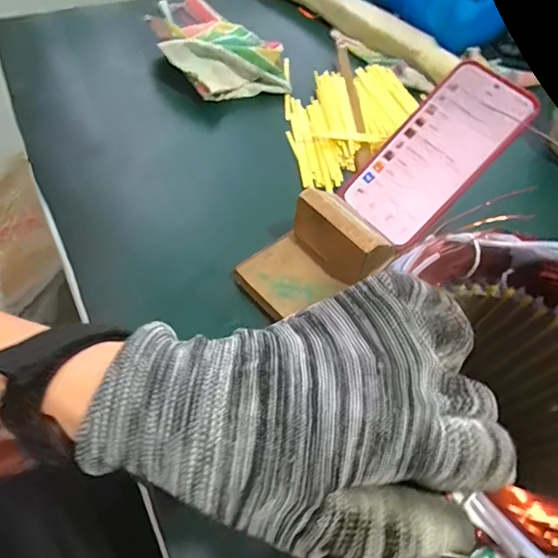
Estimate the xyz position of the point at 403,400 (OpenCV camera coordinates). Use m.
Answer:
(0.040, 0.039, 0.149)

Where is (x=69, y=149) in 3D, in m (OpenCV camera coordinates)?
(-0.220, -0.136, 0.489)

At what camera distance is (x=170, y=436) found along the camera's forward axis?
0.495 feet

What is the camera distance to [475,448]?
0.478 ft

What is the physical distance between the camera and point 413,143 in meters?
0.407

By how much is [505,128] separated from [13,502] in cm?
51.5

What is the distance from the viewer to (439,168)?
0.397 metres

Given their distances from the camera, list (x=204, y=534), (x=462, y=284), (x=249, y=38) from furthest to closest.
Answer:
(x=249, y=38)
(x=204, y=534)
(x=462, y=284)

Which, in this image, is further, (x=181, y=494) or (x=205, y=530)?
(x=205, y=530)

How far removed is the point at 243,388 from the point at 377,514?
6.0 cm

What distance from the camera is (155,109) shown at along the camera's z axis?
0.512 m

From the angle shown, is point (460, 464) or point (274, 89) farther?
point (274, 89)

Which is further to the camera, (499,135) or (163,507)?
(499,135)

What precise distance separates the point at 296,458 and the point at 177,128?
43.4cm

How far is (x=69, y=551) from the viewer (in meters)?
0.389

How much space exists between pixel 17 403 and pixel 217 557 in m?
0.182

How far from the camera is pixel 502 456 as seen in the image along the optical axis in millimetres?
147

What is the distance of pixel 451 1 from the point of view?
577 mm

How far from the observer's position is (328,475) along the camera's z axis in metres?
0.144

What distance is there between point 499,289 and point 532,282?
1.6 centimetres

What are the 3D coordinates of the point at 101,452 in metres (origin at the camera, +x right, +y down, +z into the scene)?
(-0.058, 0.057, 0.153)

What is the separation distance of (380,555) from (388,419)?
4.5cm

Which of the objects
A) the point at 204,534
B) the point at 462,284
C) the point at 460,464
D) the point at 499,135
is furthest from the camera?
the point at 499,135
